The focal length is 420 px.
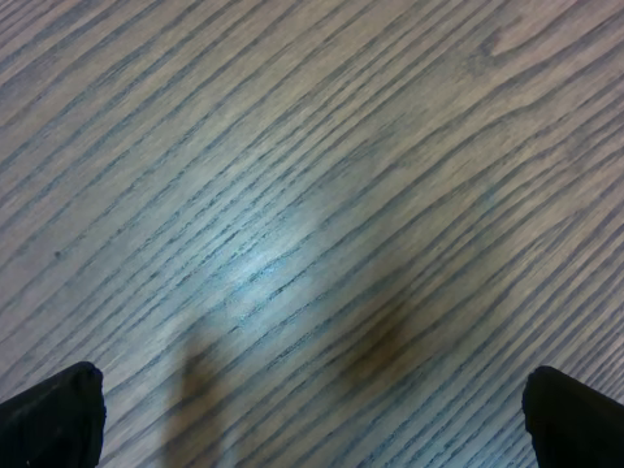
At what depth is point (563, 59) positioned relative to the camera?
158 millimetres

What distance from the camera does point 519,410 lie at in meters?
0.142

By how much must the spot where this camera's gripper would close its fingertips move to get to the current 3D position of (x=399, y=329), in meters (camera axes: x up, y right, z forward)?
(0.001, 0.028, 0.051)

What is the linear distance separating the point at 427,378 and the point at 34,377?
0.135 meters

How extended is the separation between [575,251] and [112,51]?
0.616 feet

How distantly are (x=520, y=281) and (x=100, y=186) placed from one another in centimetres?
15.6

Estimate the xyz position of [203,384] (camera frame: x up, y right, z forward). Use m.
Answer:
(-0.051, -0.037, 0.145)

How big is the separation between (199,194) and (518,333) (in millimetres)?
123

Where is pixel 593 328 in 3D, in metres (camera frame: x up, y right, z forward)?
(-0.033, 0.099, 0.144)

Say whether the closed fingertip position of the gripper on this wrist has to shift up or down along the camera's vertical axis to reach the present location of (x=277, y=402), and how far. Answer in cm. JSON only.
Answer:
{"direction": "down", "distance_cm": 2.3}

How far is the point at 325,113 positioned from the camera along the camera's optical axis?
15.7 centimetres

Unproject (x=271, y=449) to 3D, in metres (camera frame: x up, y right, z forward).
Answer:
(-0.072, -0.014, 0.142)

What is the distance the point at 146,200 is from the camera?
15.5 centimetres

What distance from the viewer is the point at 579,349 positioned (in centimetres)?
14.3

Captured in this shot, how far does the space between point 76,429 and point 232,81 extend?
12.3 cm

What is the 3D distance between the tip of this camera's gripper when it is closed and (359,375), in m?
0.053

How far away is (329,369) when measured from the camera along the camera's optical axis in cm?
14.5

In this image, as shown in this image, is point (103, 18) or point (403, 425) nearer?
point (403, 425)

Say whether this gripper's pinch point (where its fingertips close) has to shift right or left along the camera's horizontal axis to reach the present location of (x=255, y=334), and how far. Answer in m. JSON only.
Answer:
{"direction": "left", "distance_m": 0.022}

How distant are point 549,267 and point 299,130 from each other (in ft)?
0.337

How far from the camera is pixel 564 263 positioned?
0.147 metres

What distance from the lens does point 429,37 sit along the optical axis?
0.160 metres

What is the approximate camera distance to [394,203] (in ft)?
0.498
